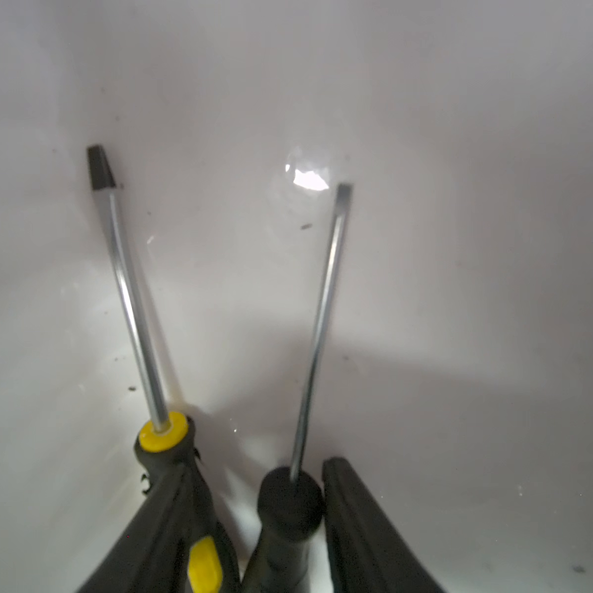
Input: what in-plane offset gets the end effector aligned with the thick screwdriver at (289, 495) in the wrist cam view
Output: 0.9 cm right and 0.2 cm down
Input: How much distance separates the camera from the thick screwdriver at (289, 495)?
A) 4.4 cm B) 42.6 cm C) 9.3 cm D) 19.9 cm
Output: C
